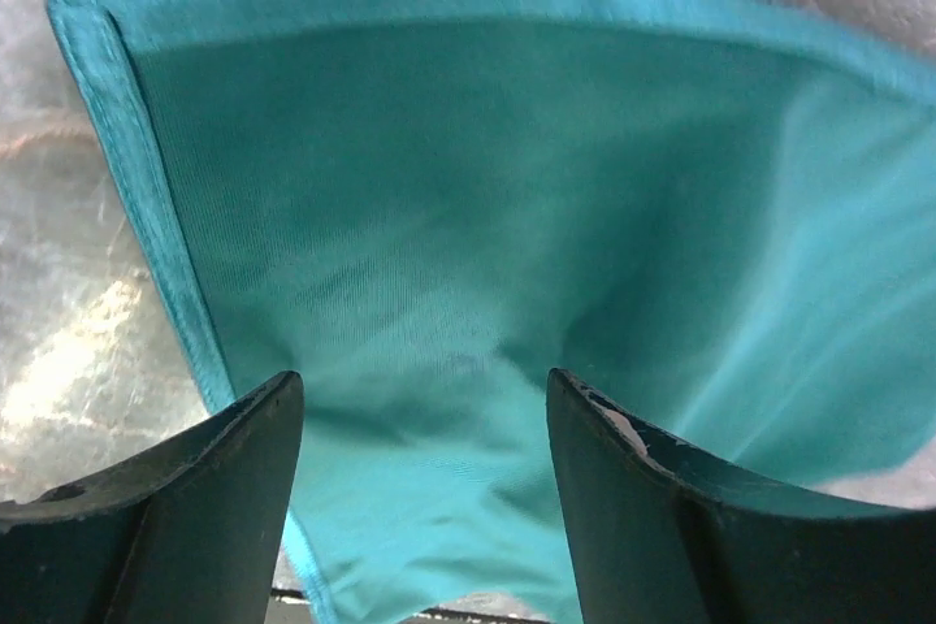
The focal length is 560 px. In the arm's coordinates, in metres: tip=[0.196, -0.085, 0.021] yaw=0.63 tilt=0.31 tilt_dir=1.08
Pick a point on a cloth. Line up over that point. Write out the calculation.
Cloth: pixel (463, 194)
Where the gripper would land: (409, 351)
Gap right in the picture ≈ 0.014 m
Gap up in the picture ≈ 0.049 m
Picture right, in the arm's axes = (cos(yaw), sin(yaw)) = (cos(0.63), sin(0.63)) = (0.808, 0.589)
Picture up, in the arm's axes = (-sin(yaw), cos(yaw)) = (-0.589, 0.808)
Move = gap right × picture right + gap up × picture up = 0.014 × (0.808, 0.589) + 0.049 × (-0.589, 0.808) = (-0.018, 0.048) m
Target = tip + move = (0.196, -0.085) + (-0.018, 0.048) = (0.178, -0.037) m
Length of the move = √((-0.018)² + 0.048²) = 0.051 m
Lined up before moving (within 0.02 m)? 0.051 ≥ 0.02, so no
